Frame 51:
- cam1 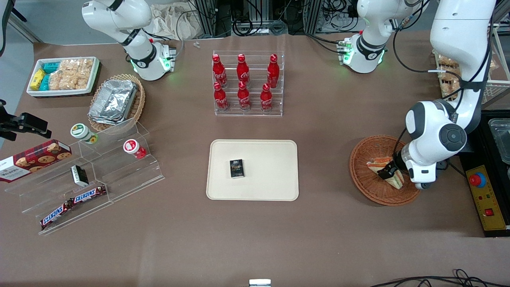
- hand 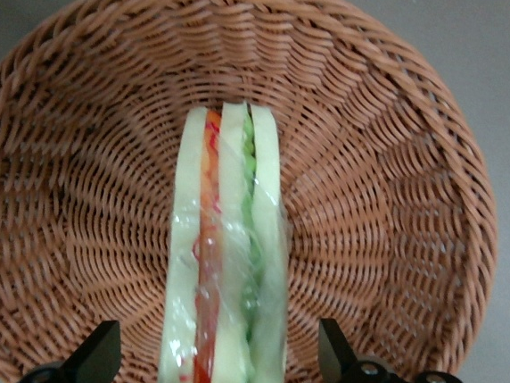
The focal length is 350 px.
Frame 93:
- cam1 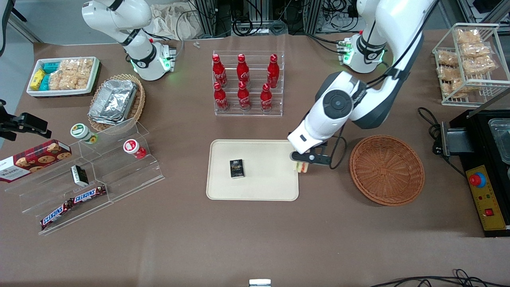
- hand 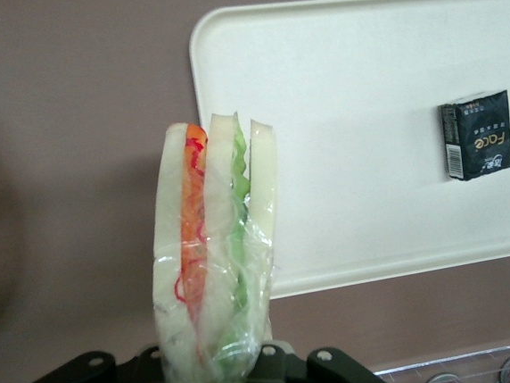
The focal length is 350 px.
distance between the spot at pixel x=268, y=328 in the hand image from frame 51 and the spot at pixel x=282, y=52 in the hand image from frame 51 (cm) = 14
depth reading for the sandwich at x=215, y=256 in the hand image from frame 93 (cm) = 13
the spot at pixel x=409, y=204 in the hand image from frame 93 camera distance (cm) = 35
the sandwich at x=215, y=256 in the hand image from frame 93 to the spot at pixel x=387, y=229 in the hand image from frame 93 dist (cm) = 27
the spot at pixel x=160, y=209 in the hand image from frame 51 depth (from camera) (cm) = 22
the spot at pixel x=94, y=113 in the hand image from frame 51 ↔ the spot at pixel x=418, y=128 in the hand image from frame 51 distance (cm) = 18
